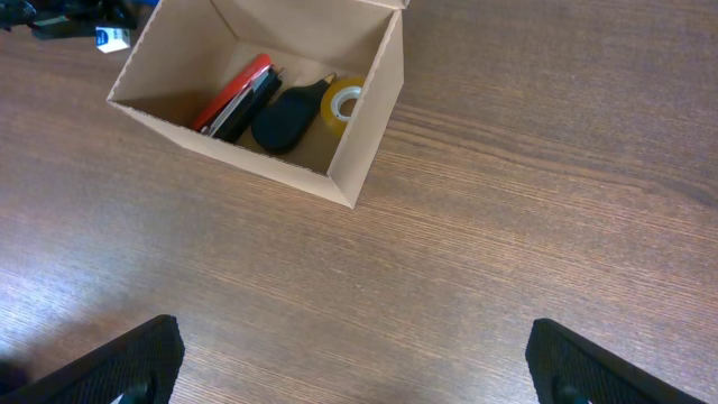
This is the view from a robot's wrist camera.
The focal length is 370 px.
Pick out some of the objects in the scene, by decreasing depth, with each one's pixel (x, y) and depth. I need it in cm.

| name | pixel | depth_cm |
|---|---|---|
| red stapler | [256, 71] | 35.5 |
| yellow tape roll | [349, 89] | 34.1 |
| cardboard box | [186, 51] | 32.8 |

